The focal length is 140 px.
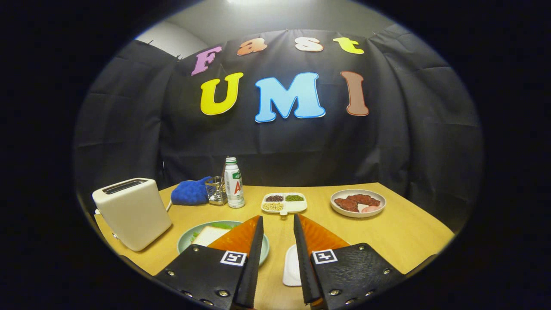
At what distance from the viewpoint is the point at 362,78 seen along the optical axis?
56.3 centimetres

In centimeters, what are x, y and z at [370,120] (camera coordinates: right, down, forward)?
(48.5, -24.3, 60.9)

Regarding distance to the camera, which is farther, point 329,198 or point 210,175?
point 210,175

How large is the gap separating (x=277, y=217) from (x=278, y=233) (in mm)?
87

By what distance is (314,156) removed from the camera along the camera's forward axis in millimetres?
675

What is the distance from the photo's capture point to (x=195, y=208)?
1.448ft

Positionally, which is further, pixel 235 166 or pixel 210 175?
pixel 210 175

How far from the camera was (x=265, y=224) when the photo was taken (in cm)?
36.6

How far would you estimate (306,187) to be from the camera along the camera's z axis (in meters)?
0.67

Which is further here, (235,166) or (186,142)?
(186,142)

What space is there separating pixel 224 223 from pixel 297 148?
1.640 feet

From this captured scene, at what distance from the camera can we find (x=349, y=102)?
60.5cm

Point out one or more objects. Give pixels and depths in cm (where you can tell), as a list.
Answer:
- white tray (292, 266): 18.7 cm
- green plate (186, 242): 20.5 cm
- table (400, 232)

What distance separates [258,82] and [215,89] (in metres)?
0.30

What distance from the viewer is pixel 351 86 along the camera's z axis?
0.58 meters

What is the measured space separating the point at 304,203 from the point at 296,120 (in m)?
0.43

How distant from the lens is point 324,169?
26.88 inches

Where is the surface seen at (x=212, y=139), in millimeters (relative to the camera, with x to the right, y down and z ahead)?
(-398, -144, 755)
